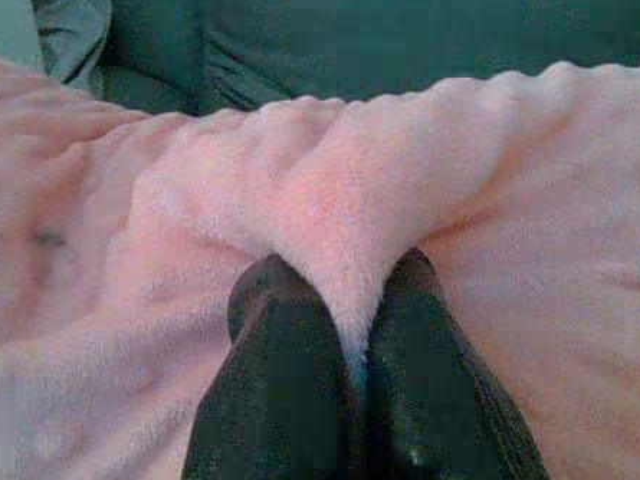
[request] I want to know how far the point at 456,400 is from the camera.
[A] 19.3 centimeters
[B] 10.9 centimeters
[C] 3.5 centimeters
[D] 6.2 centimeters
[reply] [D]
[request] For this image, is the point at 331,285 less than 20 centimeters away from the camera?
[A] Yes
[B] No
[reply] [A]
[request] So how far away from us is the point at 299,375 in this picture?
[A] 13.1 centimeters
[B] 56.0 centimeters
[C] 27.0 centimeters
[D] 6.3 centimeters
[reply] [D]
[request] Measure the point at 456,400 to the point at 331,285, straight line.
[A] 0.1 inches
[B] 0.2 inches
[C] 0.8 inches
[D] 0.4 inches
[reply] [C]
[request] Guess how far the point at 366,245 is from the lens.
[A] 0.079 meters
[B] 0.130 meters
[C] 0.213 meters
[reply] [A]
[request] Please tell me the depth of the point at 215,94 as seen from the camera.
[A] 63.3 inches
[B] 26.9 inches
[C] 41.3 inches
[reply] [B]
